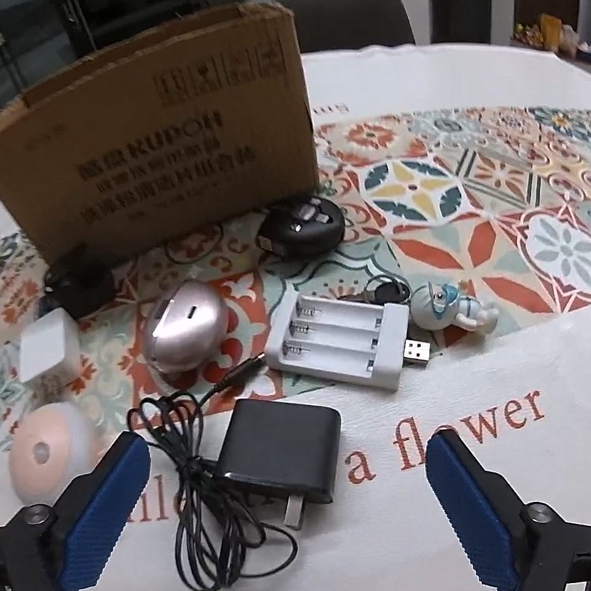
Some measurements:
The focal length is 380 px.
Which side of the small grey figurine near (450, 307), right or left in the image, would need padding to protect it from a sideways knock against the silver egg-shaped gadget near (186, 335)?

Left.

If motion from the small grey figurine near (450, 307)'s position to the white battery charger near (339, 341)'s position continued one more equal step, would it end up to the right or left of the white battery charger near (339, 341)?

Left.

If a crop mistakenly cut the part of the upright cardboard box near (152, 147) out of the photo, which half was kept, right or left?

Right.

Scanned at equal distance, which of the upright cardboard box near (152, 147) or the white battery charger near (339, 341) would fill more pixels of a time-of-flight sensor's image?

The upright cardboard box.

In a Ken Burns effect going from the silver egg-shaped gadget near (186, 335) to the round black gadget near (302, 227), does the view drift right or left?

Right.

If a lidar swept both from the same distance, which of the upright cardboard box near (152, 147) or the silver egg-shaped gadget near (186, 335) would it hit with more beams?

The upright cardboard box.

